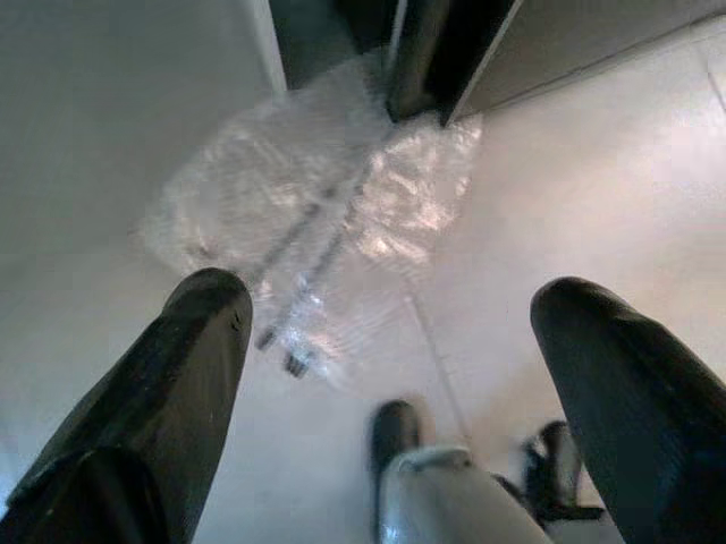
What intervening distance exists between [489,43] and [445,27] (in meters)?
0.04

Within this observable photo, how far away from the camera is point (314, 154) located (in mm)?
645

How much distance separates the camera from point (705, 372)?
0.218 feet

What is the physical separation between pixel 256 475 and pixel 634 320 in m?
0.64

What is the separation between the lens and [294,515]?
0.62 m

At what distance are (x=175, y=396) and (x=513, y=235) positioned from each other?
2.112 feet

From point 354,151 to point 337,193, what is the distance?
66 mm

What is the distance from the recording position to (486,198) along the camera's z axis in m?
0.66

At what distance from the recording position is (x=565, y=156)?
0.68 meters

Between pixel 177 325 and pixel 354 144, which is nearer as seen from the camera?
pixel 177 325

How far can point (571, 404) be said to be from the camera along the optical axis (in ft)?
0.30

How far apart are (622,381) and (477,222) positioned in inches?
23.57

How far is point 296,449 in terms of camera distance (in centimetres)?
62.3

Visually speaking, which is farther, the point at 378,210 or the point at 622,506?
the point at 378,210

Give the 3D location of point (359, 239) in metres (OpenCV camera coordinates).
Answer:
(-0.011, -0.042, 0.633)

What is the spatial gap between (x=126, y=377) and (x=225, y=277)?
0.04 m

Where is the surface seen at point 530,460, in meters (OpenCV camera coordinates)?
(0.227, 0.266, 0.637)

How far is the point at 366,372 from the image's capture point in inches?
24.79

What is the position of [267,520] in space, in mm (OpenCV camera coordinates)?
(-136, 341, 619)

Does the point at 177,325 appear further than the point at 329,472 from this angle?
No

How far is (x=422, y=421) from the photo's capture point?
2.087 ft
